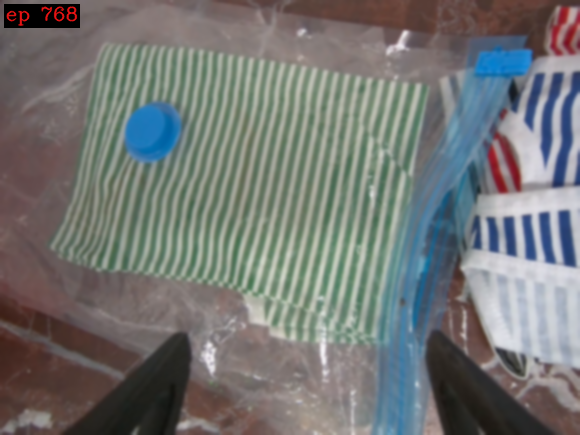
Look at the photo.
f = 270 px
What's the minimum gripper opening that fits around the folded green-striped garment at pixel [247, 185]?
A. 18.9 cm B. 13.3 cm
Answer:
A. 18.9 cm
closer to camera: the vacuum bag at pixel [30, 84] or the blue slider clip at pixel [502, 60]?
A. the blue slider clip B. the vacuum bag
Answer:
A. the blue slider clip
